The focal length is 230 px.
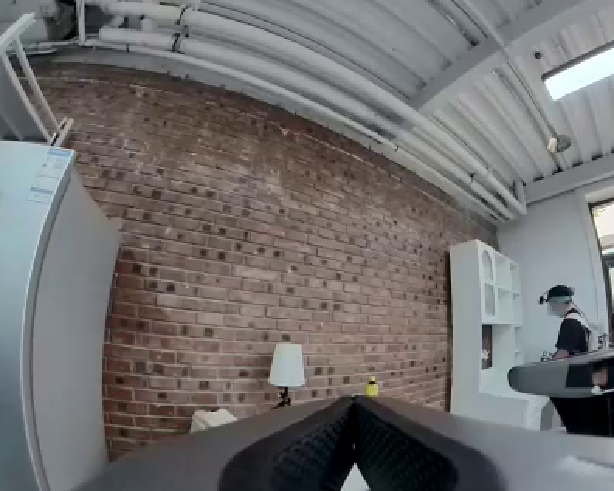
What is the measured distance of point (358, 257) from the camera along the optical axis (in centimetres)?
138.8

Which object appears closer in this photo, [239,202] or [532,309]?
[239,202]

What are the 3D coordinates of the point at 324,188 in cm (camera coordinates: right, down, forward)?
(10.3, -35.2, 143.8)

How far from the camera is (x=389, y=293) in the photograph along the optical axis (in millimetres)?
1411

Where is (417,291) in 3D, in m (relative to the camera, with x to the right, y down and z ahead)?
(0.785, 0.321, 1.519)

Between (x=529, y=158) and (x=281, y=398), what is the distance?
10.283 ft

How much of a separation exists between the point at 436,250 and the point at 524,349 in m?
1.61

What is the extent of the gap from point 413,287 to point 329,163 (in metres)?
1.02

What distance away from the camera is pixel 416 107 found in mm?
1557

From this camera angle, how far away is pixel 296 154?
1.43 meters

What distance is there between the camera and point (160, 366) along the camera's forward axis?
33.19 inches

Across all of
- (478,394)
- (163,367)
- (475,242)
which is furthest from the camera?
(475,242)

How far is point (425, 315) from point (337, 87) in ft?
5.51

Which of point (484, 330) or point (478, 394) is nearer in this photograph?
point (478, 394)

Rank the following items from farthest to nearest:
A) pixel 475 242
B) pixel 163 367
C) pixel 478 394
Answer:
pixel 475 242, pixel 478 394, pixel 163 367

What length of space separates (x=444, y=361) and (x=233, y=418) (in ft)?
5.01

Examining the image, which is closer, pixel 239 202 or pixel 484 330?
pixel 239 202

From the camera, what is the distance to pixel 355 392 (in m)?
1.12

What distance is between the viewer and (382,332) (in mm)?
1302

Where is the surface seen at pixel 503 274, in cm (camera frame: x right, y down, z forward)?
(179.7, 21.7, 169.0)

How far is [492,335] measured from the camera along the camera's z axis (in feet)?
5.47

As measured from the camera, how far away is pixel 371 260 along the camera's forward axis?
1.42 meters

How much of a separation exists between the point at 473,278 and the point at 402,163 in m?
1.10
